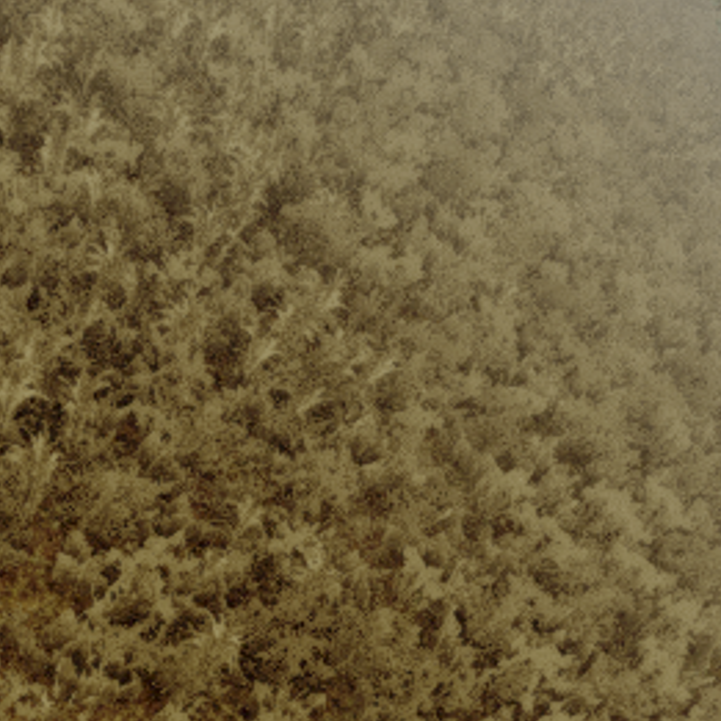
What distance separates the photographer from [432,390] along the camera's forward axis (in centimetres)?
754

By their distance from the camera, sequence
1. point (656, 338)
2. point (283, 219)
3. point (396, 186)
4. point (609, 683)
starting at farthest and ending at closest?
1. point (656, 338)
2. point (396, 186)
3. point (283, 219)
4. point (609, 683)

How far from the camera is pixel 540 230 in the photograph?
981cm

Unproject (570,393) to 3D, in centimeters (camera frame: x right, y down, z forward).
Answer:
(214, 37, 882)

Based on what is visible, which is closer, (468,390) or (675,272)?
(468,390)

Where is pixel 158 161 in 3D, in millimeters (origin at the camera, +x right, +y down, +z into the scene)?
(-1756, -1691, 8466)

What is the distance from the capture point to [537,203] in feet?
35.1

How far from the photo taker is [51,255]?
6.92 m

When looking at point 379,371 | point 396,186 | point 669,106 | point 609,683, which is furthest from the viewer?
point 669,106

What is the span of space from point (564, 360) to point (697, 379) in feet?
7.57

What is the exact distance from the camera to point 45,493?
224 inches

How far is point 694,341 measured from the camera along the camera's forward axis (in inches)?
415

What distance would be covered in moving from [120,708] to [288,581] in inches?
54.2

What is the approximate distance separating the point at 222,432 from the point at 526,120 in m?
7.67

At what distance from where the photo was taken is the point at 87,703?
482 cm

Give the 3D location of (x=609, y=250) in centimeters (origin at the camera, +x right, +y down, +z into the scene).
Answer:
(300, -125, 1066)

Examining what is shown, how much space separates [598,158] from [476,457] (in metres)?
6.37

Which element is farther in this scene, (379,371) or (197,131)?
(197,131)

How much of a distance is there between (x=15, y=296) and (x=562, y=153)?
791cm

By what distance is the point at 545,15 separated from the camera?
47.0 feet

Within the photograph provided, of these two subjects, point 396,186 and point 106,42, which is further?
point 396,186

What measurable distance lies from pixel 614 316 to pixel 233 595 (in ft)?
20.0

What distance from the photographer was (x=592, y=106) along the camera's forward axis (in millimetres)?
13730
